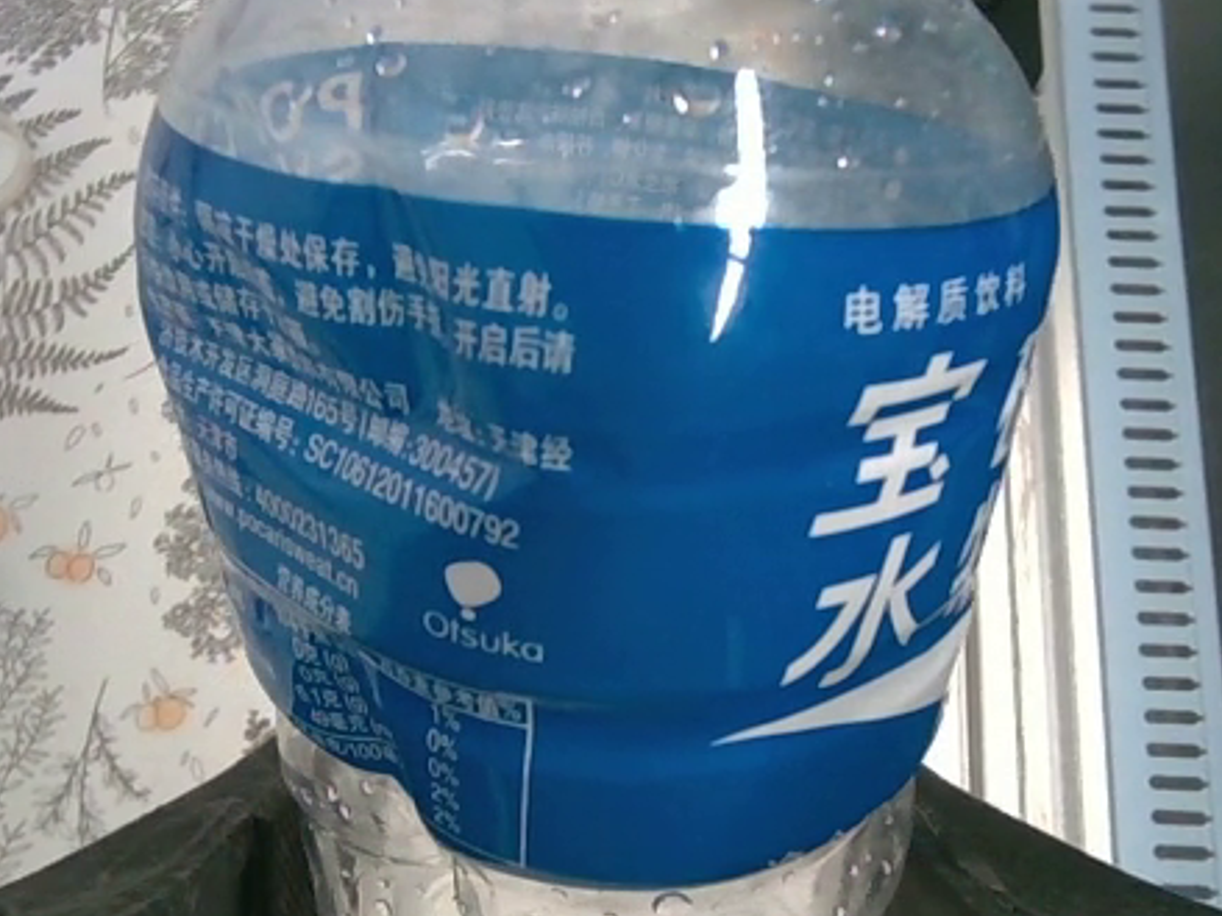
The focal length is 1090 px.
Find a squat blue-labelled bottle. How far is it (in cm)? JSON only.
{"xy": [594, 441], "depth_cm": 5.8}
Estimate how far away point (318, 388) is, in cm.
6.4
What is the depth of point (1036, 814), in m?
0.350
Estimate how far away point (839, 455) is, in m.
0.060
